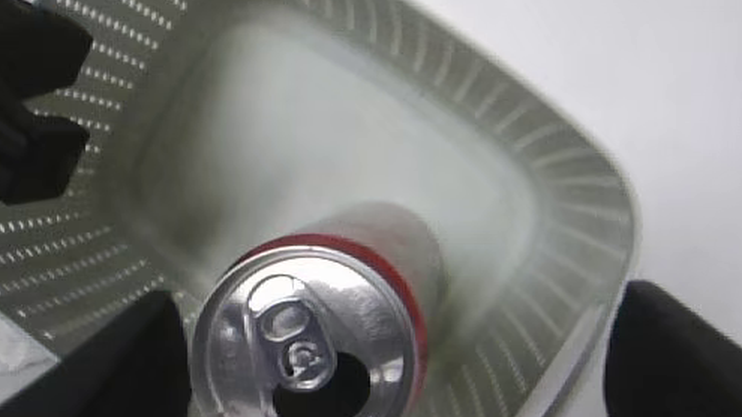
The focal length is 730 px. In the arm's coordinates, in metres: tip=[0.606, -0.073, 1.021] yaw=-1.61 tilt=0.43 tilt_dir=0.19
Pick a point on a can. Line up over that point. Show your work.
Can: pixel (315, 357)
Going straight down, the gripper lands at: (416, 303)
Error right in the image ≈ -0.023 m
Error up in the image ≈ -0.012 m
Image right, in the arm's axes = (cos(yaw), sin(yaw)) = (cos(-1.61), sin(-1.61)) = (-0.039, -0.999)
Image up, in the arm's axes = (-sin(yaw), cos(yaw)) = (0.999, -0.039)
Move = error right × image right + error up × image up = -0.023 × (-0.039, -0.999) + (-0.012) × (0.999, -0.039) = (-0.011, 0.023) m
New position = tip + move = (0.606, -0.073) + (-0.011, 0.023) = (0.595, -0.050) m
Length of the move = √((-0.011)² + 0.023²) = 0.025 m
Lined up before the move (within 0.02 m)? 0.025 ≥ 0.02, so no
